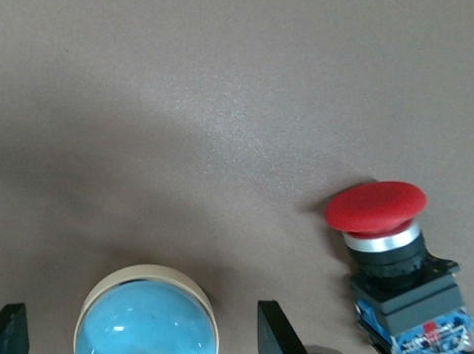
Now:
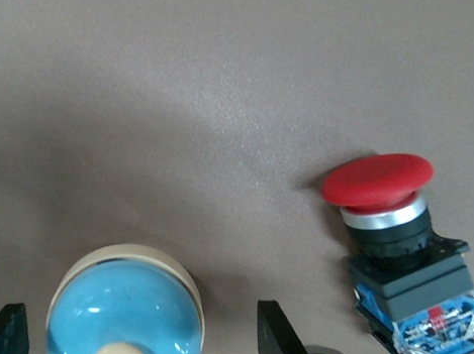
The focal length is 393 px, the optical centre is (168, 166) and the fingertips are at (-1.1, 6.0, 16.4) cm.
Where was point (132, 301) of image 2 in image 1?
[154, 319]
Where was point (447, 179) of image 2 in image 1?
[440, 202]
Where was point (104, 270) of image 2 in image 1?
[127, 291]
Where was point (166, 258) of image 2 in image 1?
[183, 278]
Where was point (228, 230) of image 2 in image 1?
[239, 250]
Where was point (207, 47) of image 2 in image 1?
[212, 70]
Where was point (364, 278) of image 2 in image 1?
[364, 295]
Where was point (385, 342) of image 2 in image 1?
out of view
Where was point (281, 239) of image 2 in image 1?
[288, 258]
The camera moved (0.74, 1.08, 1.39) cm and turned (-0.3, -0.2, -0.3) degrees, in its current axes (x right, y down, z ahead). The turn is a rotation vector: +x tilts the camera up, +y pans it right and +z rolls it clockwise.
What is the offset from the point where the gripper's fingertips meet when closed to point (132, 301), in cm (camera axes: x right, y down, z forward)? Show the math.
Same point in image 1: (154, 319)
Lens distortion: small
Without the rotation = (154, 319) rotated by (0.3, 0.2, 0.3) degrees = (155, 317)
Shift in x = 155 - 132 = 23 px
Pixels from centre = 155 - 168 = -13 px
Depth = (focal length * move right - pixels from centre * move ahead) / shift = (393 * 0.74 - (-13) * 1.39) / 23 = (290.82 - (-18.07)) / 23 = 308.89 / 23 = 13.4 cm
Right of the camera = (x - centre x) * depth / focal length = (132 - 168) * 13.4 / 393 = -1.2 cm
Down from the camera = (y - centre y) * depth / focal length = (301 - 166) * 13.4 / 393 = 4.6 cm
From the fingertips = (right, down, depth) - fingertips = (-1.2, 4.6, 13.4) - (-1.1, 6.0, 16.4) = (-0.1, -1.4, -3.0) cm
Between the fingers? maybe
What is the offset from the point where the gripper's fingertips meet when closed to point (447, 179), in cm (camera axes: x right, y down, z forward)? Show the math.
Same point in image 1: (440, 202)
Lens distortion: small
Without the rotation = (440, 202) rotated by (0.3, 0.2, 0.3) degrees = (442, 201)
Shift in y = 201 - 179 = 22 px
Pixels from centre = 201 - 166 = 35 px
Depth = (focal length * move down - pixels from centre * move ahead) / shift = (393 * 1.08 - 35 * 1.39) / 22 = (424.44 - 48.65) / 22 = 375.79 / 22 = 17.1 cm
Right of the camera ~ 12.4 cm
Down from the camera ~ 0.5 cm
From the fingertips = (right, down, depth) - fingertips = (12.4, 0.5, 17.1) - (-1.1, 6.0, 16.4) = (13.5, -5.5, 0.7) cm
Between the fingers? no
